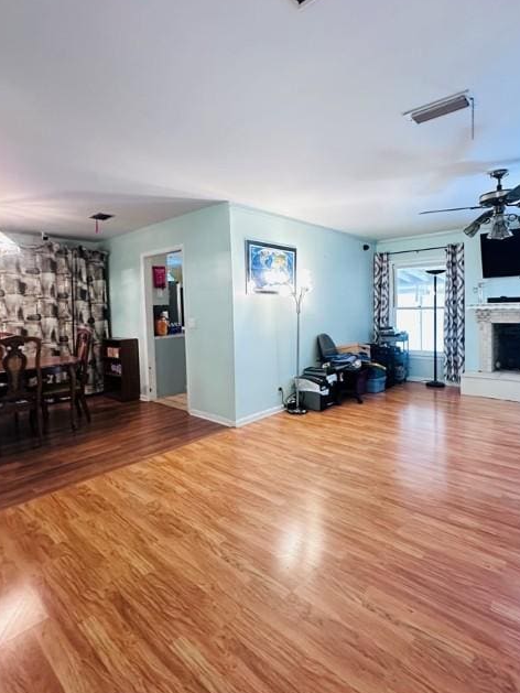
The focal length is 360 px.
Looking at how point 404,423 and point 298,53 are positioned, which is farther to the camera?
point 404,423

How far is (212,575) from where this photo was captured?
78.8 inches

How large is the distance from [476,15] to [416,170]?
178 cm

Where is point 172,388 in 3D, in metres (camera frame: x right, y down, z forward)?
(-1.43, 0.66, 6.00)

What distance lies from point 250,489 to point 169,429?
5.81 ft

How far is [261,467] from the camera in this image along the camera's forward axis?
3244 millimetres

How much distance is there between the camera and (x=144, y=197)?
3776 millimetres

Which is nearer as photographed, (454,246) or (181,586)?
(181,586)

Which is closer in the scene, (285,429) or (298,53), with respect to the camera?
(298,53)

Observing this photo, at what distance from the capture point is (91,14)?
1373 mm

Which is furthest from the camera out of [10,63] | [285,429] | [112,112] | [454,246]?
[454,246]

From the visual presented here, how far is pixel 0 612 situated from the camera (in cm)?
183

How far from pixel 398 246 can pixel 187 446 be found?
533cm

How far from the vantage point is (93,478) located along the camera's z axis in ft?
10.3

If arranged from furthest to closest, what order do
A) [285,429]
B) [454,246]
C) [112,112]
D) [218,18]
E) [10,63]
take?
[454,246] → [285,429] → [112,112] → [10,63] → [218,18]

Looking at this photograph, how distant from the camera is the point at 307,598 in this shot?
1832mm

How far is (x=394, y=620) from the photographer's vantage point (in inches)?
66.5

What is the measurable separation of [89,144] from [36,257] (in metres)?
3.56

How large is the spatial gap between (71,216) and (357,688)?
199 inches

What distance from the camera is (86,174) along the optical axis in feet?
10.2

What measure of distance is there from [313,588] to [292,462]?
1.46 metres

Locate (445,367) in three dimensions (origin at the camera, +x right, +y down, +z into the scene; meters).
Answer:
(3.26, 0.35, 6.21)

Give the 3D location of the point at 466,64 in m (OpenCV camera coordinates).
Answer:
(1.04, -1.42, 1.68)
